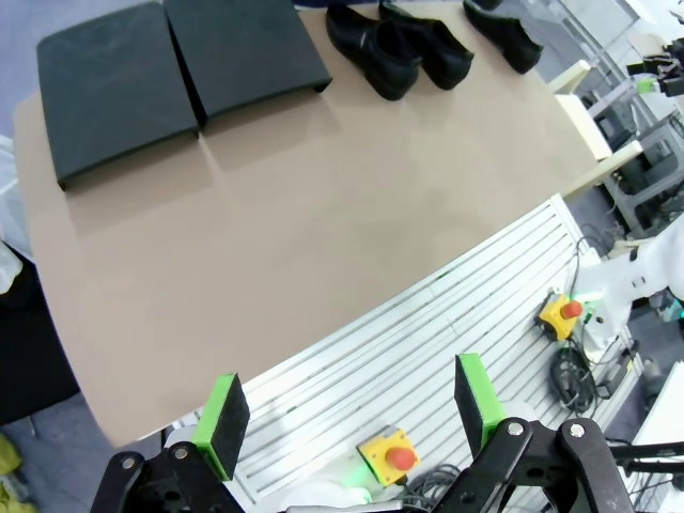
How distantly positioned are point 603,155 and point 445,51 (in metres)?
0.980

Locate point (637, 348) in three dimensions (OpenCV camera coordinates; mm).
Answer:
(827, 246, 867)

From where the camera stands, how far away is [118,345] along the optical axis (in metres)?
0.432

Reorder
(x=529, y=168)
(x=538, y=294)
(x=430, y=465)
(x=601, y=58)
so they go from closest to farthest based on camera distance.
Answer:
(x=430, y=465)
(x=529, y=168)
(x=538, y=294)
(x=601, y=58)

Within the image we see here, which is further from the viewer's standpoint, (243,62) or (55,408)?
(55,408)

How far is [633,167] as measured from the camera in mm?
2027

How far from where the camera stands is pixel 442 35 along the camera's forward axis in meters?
0.693

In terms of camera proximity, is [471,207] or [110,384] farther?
[471,207]

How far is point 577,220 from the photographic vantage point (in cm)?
204.1

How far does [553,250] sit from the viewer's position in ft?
2.917

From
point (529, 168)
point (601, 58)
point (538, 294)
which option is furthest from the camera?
point (601, 58)

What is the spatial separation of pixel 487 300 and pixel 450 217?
0.794 ft

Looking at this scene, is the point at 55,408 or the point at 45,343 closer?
the point at 45,343

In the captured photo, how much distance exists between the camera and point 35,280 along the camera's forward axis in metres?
0.849

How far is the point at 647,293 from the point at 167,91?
39.01 inches

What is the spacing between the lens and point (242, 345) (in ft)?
1.584

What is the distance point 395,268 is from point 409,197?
0.130 m

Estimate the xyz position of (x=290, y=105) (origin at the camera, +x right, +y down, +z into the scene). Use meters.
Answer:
(-0.096, -0.265, 0.614)

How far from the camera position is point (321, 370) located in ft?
2.107

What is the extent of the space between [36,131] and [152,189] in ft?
0.836

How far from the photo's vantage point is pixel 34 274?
2.791 ft

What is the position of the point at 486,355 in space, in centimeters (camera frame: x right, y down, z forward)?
(28.6, 19.0, 74.6)

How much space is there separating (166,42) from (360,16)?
41.2 centimetres
